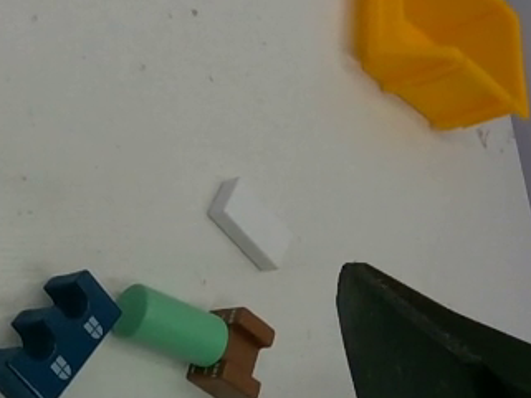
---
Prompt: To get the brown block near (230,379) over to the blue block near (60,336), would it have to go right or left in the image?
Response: left

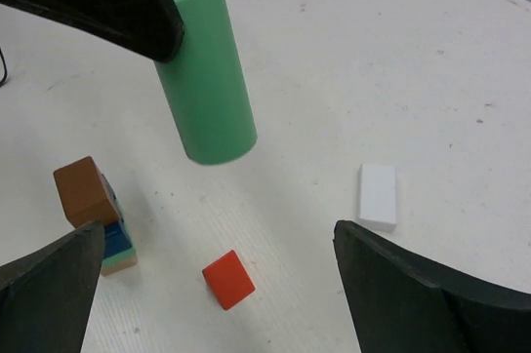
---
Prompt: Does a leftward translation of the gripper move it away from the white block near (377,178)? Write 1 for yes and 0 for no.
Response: 1

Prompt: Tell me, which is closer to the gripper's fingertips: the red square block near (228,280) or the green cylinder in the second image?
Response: the green cylinder

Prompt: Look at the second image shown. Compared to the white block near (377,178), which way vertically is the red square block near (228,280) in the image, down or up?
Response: down

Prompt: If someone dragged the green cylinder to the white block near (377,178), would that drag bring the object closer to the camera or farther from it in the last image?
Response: farther

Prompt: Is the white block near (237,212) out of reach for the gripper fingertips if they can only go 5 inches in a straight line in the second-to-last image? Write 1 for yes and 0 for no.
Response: 1

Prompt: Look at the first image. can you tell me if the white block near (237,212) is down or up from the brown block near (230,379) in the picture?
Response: up

